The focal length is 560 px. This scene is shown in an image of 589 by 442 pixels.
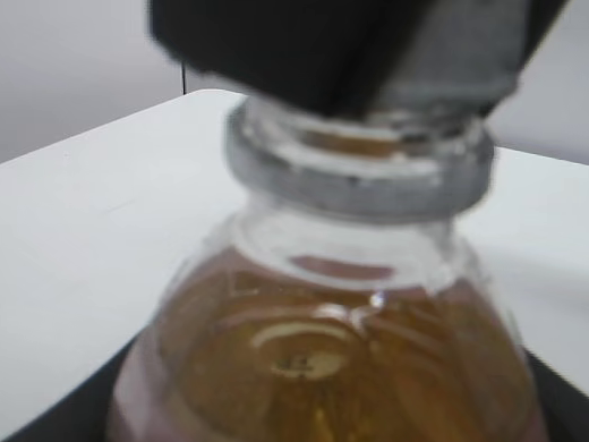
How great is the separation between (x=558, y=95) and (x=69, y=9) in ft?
1.753

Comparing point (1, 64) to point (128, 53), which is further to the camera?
point (128, 53)

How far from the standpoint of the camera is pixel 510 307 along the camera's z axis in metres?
0.341

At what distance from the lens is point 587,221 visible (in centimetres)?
44.7

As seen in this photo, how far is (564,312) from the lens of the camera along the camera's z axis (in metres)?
0.342

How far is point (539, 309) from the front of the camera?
343 mm

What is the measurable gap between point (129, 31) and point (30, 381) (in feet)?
1.753

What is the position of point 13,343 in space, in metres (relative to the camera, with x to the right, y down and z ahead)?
(-0.144, 0.063, 0.295)

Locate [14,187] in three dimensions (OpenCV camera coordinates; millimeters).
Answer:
(-220, -27, 446)

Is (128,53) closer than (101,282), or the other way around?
(101,282)

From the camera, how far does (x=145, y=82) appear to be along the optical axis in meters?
0.744

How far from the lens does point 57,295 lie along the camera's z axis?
13.04 inches

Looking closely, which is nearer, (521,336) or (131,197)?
(521,336)

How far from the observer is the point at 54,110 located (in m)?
0.649

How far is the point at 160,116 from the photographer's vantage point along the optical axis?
0.609 metres

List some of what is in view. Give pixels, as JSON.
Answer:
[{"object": "neck ring", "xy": [358, 175]}]

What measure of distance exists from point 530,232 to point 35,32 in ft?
1.751

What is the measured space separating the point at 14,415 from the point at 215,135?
36.4 cm
